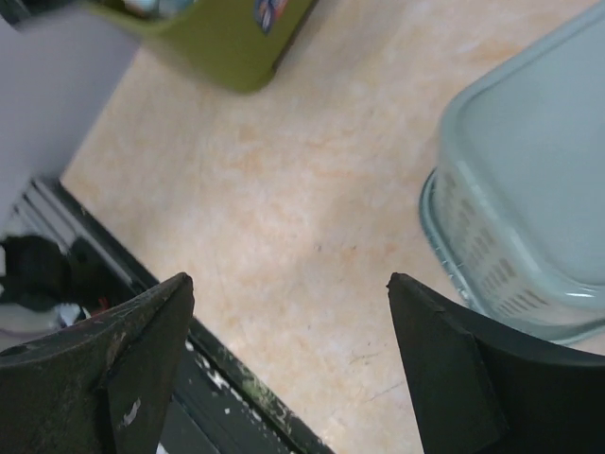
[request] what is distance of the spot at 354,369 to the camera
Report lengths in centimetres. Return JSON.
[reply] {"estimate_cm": 38.6}
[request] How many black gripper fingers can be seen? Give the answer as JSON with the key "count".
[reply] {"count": 2}
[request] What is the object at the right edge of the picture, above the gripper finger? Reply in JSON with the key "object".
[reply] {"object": "translucent plastic container"}
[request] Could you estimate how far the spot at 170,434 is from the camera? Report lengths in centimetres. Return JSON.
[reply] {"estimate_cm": 44.8}
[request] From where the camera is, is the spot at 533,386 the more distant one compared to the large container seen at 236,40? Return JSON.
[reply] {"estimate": false}
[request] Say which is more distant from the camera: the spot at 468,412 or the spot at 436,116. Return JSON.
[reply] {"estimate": "spot at 436,116"}
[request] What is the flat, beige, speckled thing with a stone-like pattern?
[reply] a countertop
